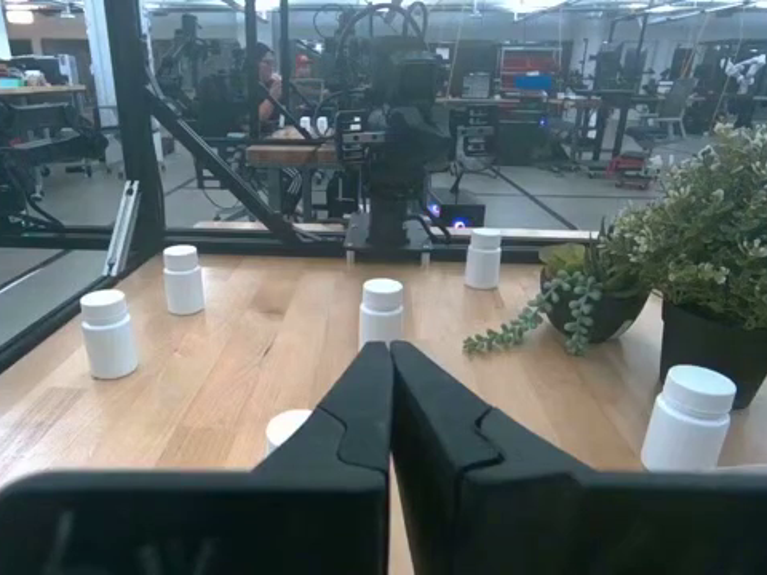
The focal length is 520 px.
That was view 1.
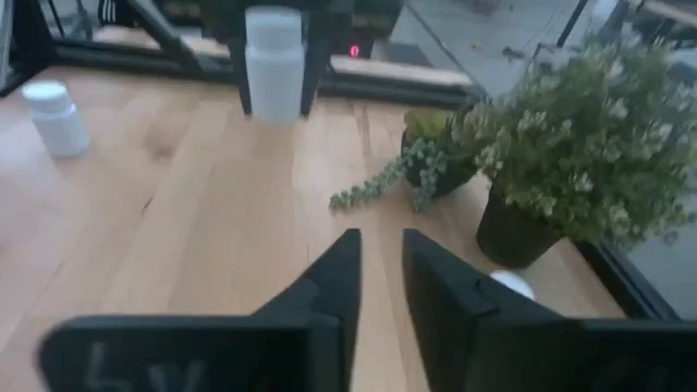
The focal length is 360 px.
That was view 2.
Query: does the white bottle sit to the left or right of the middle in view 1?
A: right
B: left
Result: A
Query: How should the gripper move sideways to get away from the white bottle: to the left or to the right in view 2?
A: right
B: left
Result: A
